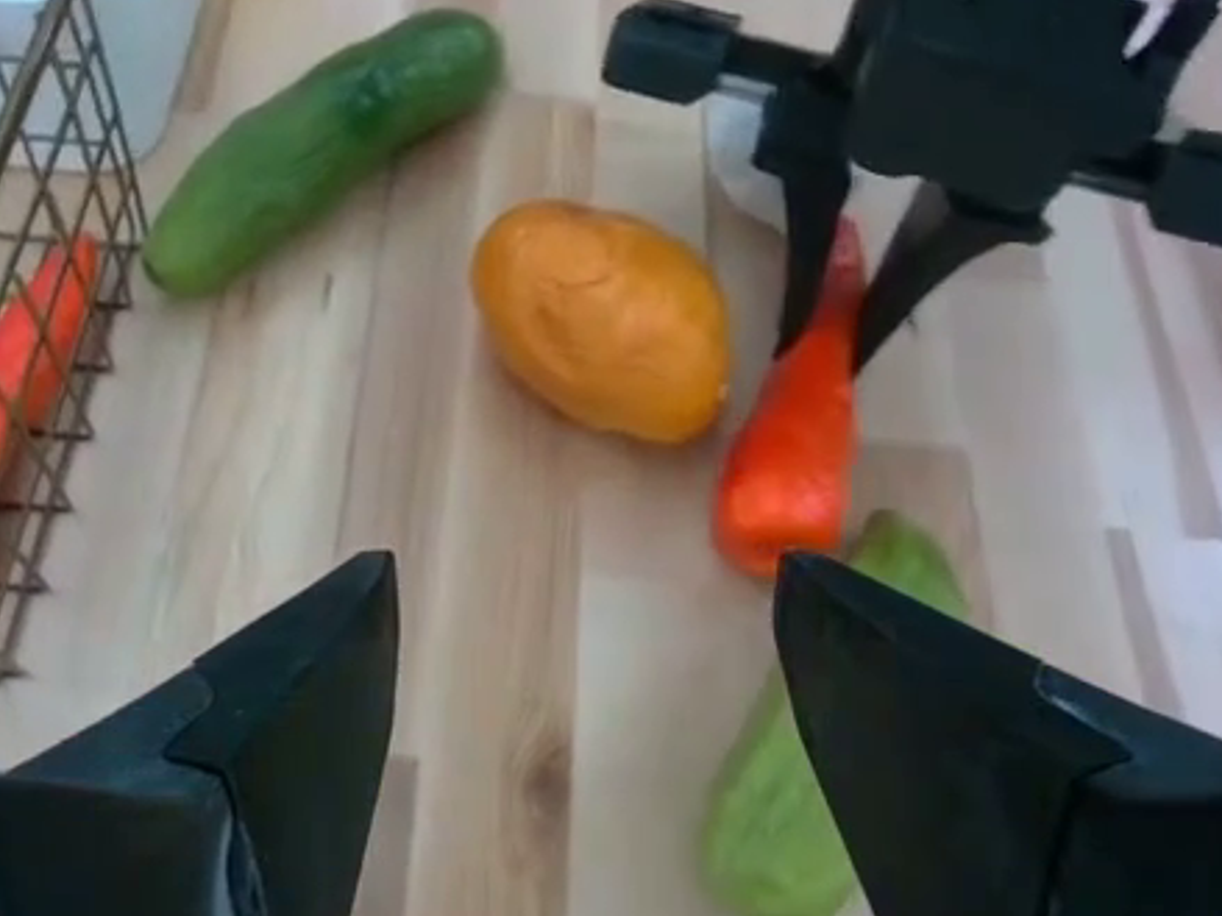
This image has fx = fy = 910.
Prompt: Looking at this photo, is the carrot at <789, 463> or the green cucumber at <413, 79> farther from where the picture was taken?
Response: green cucumber

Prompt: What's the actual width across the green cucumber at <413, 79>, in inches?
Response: 1.6

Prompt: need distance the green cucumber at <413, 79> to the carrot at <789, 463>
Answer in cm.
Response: 19.0

